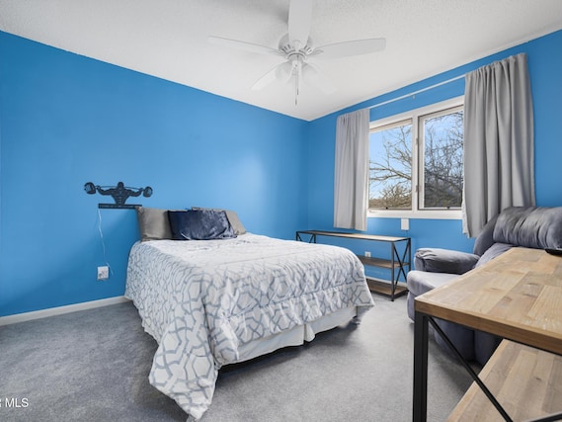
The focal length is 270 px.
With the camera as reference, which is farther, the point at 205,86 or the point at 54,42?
the point at 205,86

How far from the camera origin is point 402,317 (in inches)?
94.8

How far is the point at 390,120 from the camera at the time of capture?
3424 millimetres

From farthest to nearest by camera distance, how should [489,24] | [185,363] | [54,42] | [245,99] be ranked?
[245,99]
[54,42]
[489,24]
[185,363]

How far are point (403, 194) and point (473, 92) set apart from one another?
1.31 m

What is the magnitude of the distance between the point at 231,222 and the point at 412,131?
8.27 feet

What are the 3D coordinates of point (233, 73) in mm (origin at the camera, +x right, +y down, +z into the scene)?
(-525, -1544, 3036)

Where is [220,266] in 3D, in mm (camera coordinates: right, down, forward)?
(-357, 332, 1623)

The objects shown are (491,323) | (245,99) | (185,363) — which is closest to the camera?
(491,323)

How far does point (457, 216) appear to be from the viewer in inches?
109

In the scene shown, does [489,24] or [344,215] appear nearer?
[489,24]

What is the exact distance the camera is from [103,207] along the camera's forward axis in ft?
9.36

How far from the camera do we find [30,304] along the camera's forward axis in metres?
2.51

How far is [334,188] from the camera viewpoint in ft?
13.6

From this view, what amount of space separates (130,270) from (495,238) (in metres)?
3.41

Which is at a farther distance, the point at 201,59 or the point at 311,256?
the point at 201,59

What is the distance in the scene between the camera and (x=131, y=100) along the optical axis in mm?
3013

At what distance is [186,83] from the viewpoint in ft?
10.9

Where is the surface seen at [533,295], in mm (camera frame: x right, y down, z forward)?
(567, 190, 575)

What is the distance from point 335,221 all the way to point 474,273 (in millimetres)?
3270

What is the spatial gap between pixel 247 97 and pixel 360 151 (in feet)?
5.65

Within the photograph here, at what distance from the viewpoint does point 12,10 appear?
85.7 inches

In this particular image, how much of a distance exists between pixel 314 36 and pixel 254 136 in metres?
1.83
